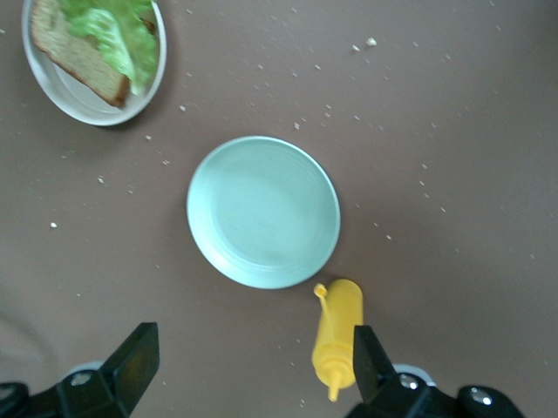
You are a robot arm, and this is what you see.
Vertical direction from the gripper's centerline to the mint-green plate located at column 262, row 204 in wrist view ... up
end effector tip to the lettuce located at column 126, row 45 distance ... 0.39 m
remaining TCP advance to the bread slice located at column 76, row 56 ... 0.29 m
the yellow squeeze bottle located at column 342, row 300 forward distance from tips along the approach axis ... 0.23 m
sideways move to the bread slice located at column 76, row 56 ... left: 0.25 m
tool tip to the mint-green plate located at column 262, row 204 along axis ... 0.28 m
lateral correction for the yellow squeeze bottle located at column 342, row 300 ... right
